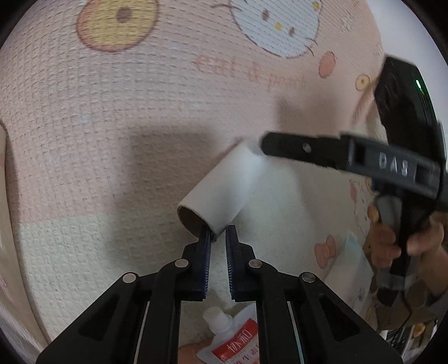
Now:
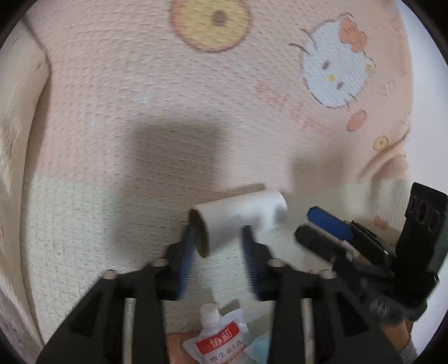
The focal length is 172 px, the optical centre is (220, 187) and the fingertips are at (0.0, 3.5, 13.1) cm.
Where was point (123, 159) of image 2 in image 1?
[86, 183]
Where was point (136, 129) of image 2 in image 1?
[87, 150]
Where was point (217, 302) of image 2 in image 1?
[226, 302]
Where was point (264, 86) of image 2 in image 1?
[202, 57]
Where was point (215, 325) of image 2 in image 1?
[227, 329]
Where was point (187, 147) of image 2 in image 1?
[142, 148]
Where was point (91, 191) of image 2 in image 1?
[67, 222]
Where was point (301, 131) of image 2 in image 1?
[268, 91]
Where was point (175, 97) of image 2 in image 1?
[110, 105]
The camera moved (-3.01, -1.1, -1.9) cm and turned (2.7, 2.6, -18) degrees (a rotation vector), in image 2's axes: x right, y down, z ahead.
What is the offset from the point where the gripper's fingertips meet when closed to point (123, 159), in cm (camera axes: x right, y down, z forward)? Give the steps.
In image 1: (86, 183)
Lens distortion: too large to triangulate
Depth by eye ≈ 12.4 cm
Right of the camera ≈ -8.0 cm
Down from the camera ≈ -2.3 cm
From the fingertips = (right, down, depth) - fingertips = (-8.0, -2.3, 12.4) - (0.0, 3.5, 13.1) = (-8.0, -5.8, -0.7) cm
Would closing now pinch that exact spot? no
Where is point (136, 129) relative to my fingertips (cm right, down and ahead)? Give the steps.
In image 1: (87, 150)
Lens distortion: too large to triangulate
Depth by eye ≈ 12.2 cm
Right of the camera ≈ -6.8 cm
Down from the camera ≈ -4.7 cm
From the fingertips = (right, down, depth) - fingertips = (-6.8, -4.7, 12.2) - (0.0, 3.5, 13.1) = (-6.8, -8.2, -0.9) cm
Would closing now pinch that exact spot? no
